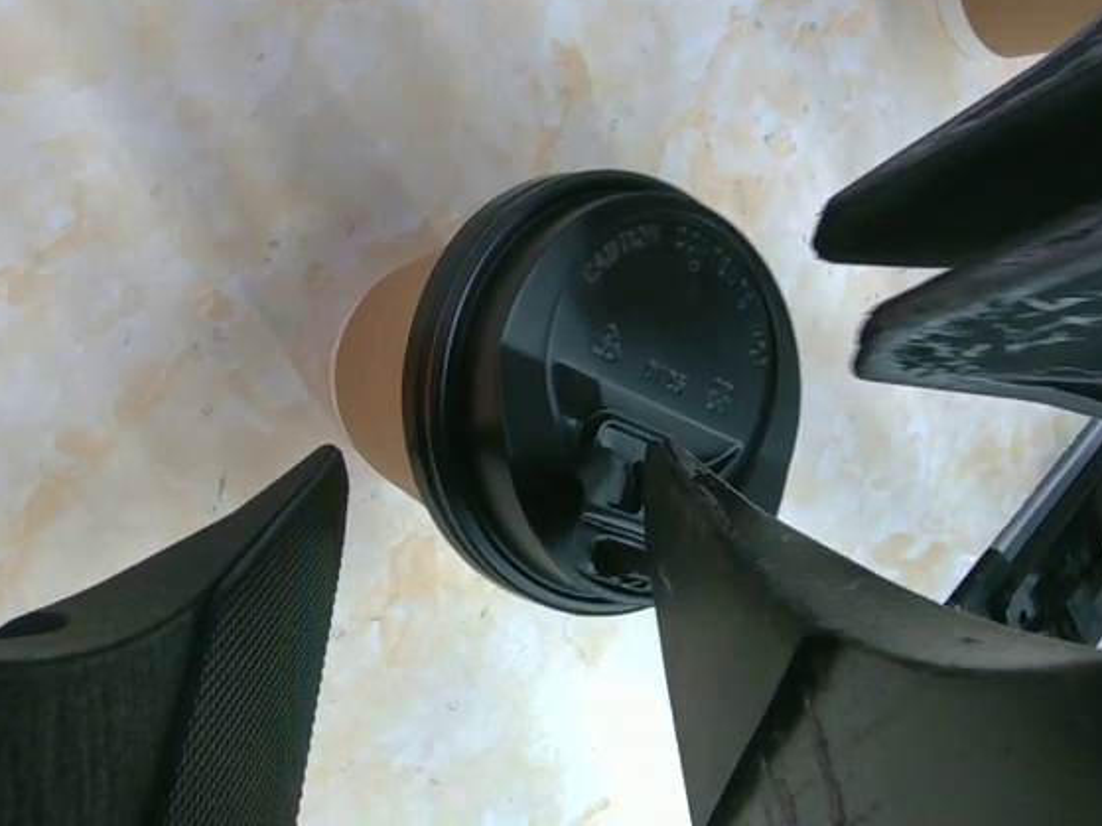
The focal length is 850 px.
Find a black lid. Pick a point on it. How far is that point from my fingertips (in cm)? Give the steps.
Where the fingertips would meet: at (494, 464), depth ≈ 14.9 cm
Black lid: at (600, 328), depth ≈ 15.4 cm
Ahead = object depth - fingertip depth = 15.4 - 14.9 = 0.5 cm
Right of the fingertips ≈ 1.9 cm
Down from the fingertips ≈ -2.4 cm
Distance = √(ahead² + right² + down²) = √(0.5² + 1.9² + (-2.4)²) = 3.1 cm
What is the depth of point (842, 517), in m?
0.340
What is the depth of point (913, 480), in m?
0.362
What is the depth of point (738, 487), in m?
0.173
